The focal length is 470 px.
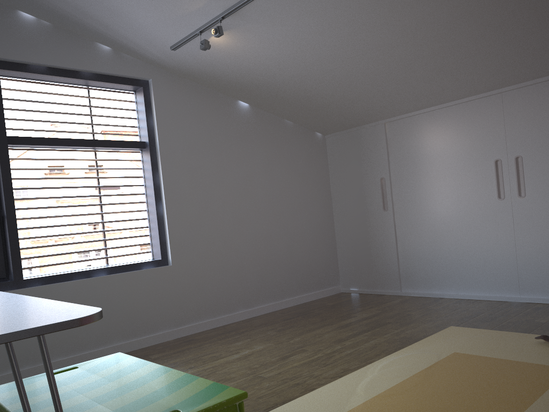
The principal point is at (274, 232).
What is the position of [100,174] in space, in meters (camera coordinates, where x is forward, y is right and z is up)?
(3.72, -1.36, 0.45)

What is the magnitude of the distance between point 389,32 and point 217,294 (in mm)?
2494

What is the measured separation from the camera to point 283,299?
473 cm

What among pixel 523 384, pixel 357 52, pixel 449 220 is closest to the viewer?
pixel 523 384

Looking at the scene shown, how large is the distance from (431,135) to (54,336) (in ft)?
11.7

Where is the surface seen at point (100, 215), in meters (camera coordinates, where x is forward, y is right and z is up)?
(3.70, -1.36, 0.13)

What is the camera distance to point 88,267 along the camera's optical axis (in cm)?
362

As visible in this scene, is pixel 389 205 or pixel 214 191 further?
pixel 389 205

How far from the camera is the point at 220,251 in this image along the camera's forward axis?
424 centimetres

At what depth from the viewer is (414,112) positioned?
446 cm

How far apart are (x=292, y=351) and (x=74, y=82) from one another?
2560 mm

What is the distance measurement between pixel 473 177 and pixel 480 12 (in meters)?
1.59

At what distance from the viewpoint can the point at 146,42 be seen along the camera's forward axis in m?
3.53

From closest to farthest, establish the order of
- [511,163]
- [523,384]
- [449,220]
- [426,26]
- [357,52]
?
[523,384]
[426,26]
[357,52]
[511,163]
[449,220]

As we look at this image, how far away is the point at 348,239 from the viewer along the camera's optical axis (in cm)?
519

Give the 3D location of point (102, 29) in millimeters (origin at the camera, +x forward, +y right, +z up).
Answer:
(3381, -1224, 1444)

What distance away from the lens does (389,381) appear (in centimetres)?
242

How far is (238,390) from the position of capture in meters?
1.32

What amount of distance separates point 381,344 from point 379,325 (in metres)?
0.51

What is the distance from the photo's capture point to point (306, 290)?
496 cm

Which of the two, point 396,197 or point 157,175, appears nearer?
point 157,175

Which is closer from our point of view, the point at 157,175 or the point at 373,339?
the point at 373,339

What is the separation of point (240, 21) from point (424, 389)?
252 centimetres
